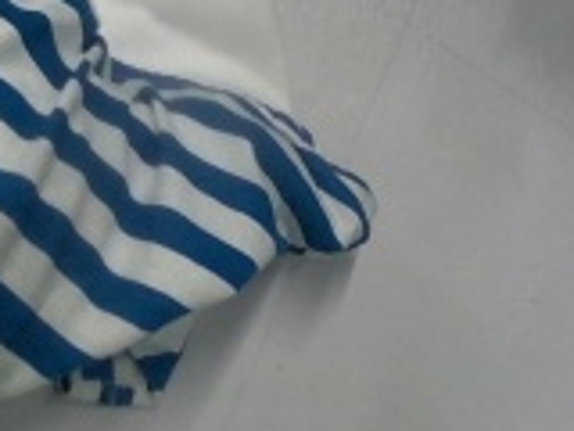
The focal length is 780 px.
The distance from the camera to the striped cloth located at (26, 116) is 6.5 inches.
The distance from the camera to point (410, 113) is 11.3 inches.
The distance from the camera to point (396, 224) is 10.4 inches.
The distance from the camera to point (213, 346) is 8.6 inches.
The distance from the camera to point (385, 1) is 12.1 inches.
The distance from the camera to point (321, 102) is 10.7 inches.
